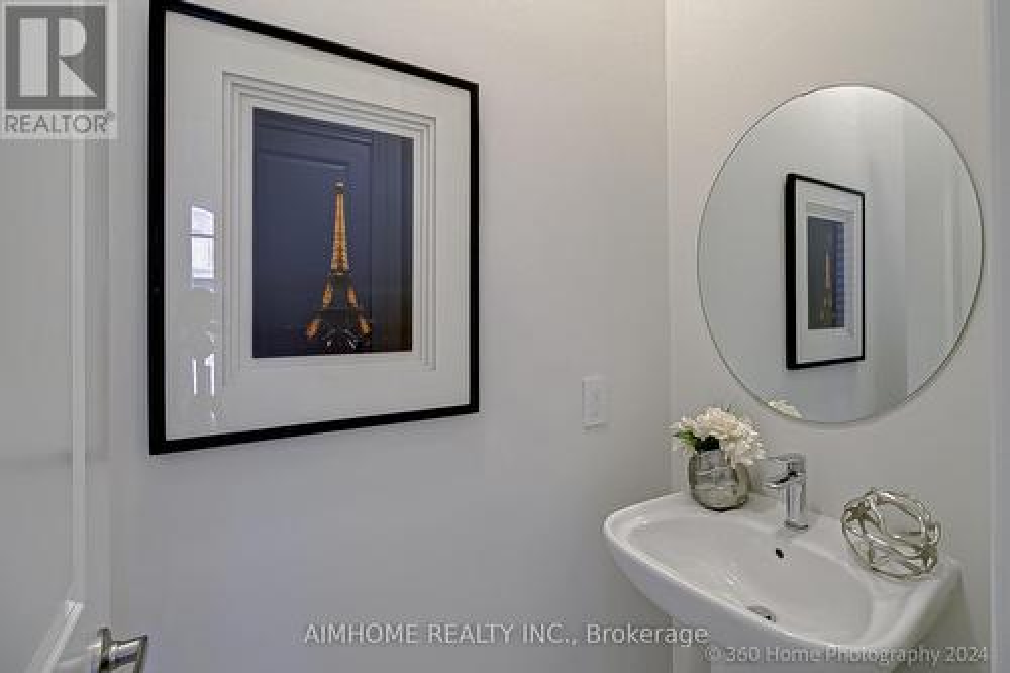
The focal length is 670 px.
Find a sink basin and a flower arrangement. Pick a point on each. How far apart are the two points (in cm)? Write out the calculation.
Sink basin: pixel (774, 583), depth ≈ 103.3 cm
Flower arrangement: pixel (720, 435), depth ≈ 110.5 cm
Difference across the image ≈ 22.3 cm
Depth difference = 110.5 − 103.3 = 7.2 cm
Distance = √(difference across the image² + depth difference²) = √(22.3² + 7.2²) = 23.4 cm
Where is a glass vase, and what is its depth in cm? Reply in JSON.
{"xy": [718, 482], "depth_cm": 113.1}
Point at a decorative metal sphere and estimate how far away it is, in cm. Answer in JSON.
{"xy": [891, 534], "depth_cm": 96.8}
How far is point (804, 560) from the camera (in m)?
1.00
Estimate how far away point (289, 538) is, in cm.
87.2
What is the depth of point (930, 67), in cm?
98.1
